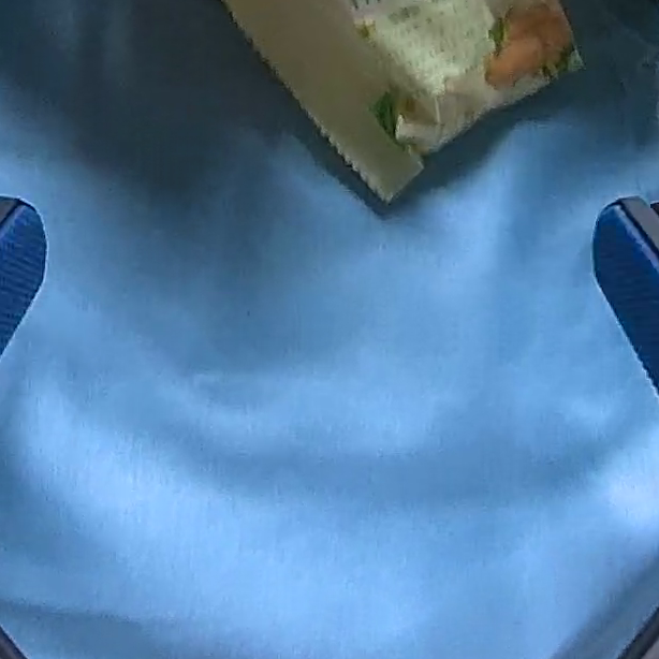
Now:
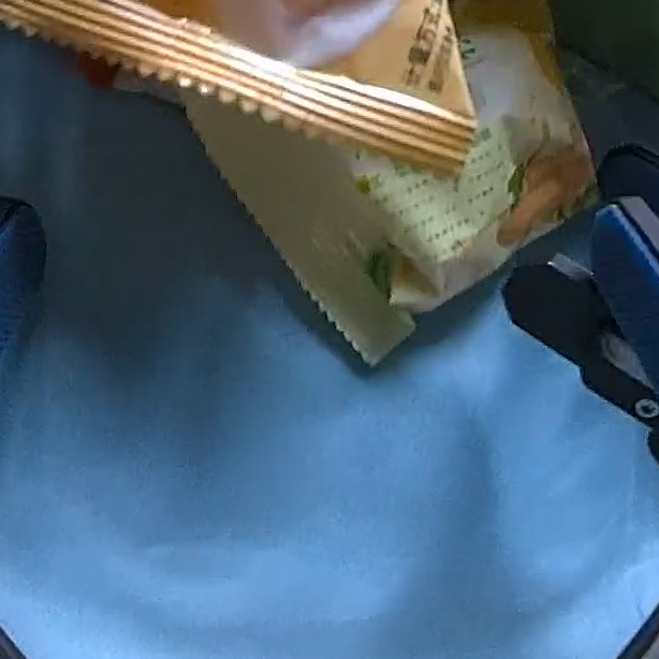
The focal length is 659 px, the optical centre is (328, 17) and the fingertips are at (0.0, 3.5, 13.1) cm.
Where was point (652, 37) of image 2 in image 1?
out of view
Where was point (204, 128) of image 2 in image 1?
[232, 0]
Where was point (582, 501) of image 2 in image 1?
[602, 350]
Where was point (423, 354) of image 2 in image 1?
[433, 195]
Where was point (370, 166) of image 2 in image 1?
[366, 12]
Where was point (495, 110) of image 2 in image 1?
out of view
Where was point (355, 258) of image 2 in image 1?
[365, 102]
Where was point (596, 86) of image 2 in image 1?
out of view
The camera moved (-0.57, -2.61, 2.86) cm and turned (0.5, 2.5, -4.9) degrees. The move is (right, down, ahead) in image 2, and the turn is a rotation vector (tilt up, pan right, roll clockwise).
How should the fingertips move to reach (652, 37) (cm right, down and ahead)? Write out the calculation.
Match in image 1: out of view, so can't triangulate
Depth by eye ≈ 17.8 cm
Right of the camera ≈ 9.6 cm
Down from the camera ≈ 0.6 cm
Offset = (right, down, depth) - fingertips = (9.6, 0.6, 17.8) - (0.0, 3.5, 13.1) = (9.6, -2.9, 4.7) cm
Between the fingers? no
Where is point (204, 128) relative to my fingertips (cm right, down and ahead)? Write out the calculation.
Match in image 1: (232, 0)
Lens distortion: small
With the camera's turn undone = (232, 0) rotated by (-0.5, -2.5, 4.9) degrees = (204, -4)
Parallax in y = -4 - 128 = -132 px
Pixels from centre = -4 - 17 = -21 px
Depth = (focal length × move down - pixels from centre × move ahead) / parallax = (659 × (-2.61) - (-21) × 2.86) / (-132) = (-1719.99 - (-60.06)) / (-132) = -1659.93 / (-132) = 12.6 cm
Right of the camera = (x - centre x) × depth / focal length = (204 - 328) × 12.6 / 659 = -2.4 cm
Down from the camera = (y - centre y) × depth / focal length = (128 - 17) × 12.6 / 659 = 2.1 cm
Offset = (right, down, depth) - fingertips = (-2.4, 2.1, 12.6) - (0.0, 3.5, 13.1) = (-2.4, -1.4, -0.5) cm
Between the fingers? maybe
